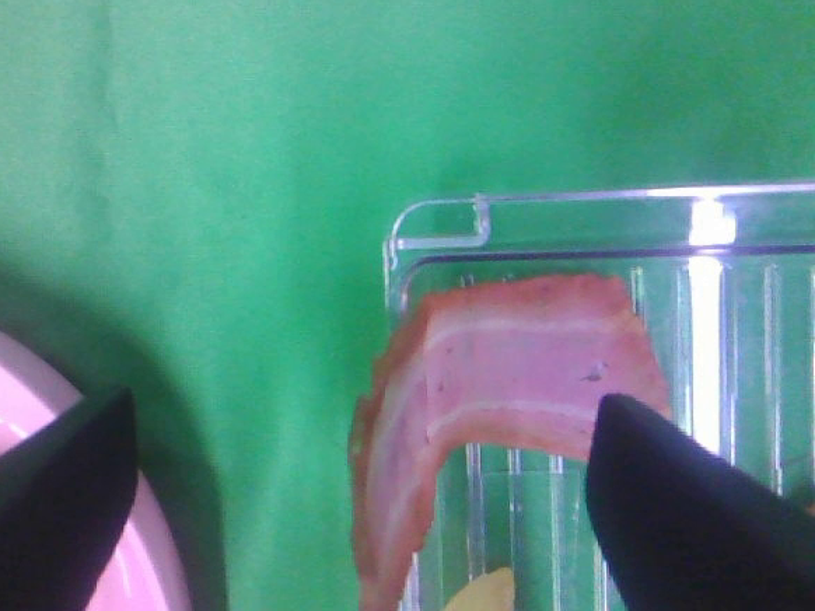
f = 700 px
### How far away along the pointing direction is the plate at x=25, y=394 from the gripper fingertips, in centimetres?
Approximately 5.1 cm.

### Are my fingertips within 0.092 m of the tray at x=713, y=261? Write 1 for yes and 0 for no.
0

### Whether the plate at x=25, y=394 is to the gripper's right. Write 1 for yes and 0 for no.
0

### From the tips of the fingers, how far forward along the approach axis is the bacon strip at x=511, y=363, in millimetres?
62 mm.

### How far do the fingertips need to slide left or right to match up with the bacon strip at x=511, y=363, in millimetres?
40 mm right.

